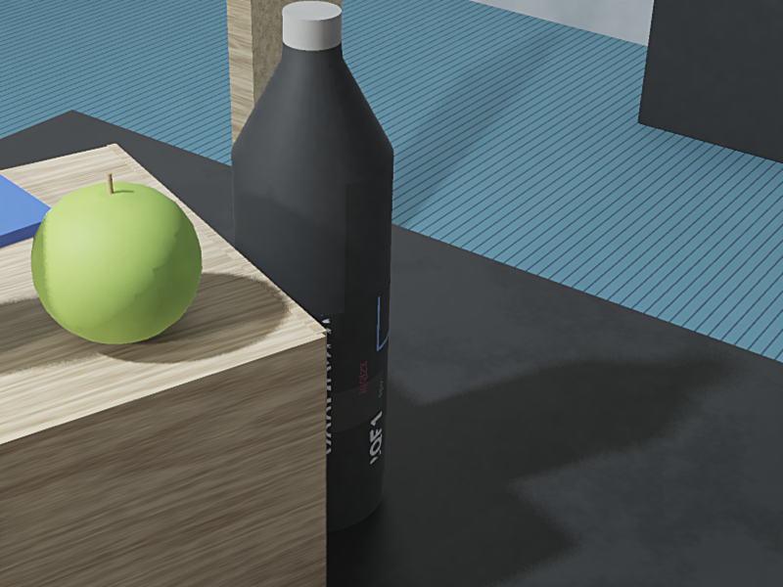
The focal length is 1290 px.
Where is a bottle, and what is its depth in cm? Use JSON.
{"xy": [325, 236], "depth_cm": 67.7}
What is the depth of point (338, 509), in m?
0.776
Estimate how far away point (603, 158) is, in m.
3.234
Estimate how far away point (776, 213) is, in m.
2.996
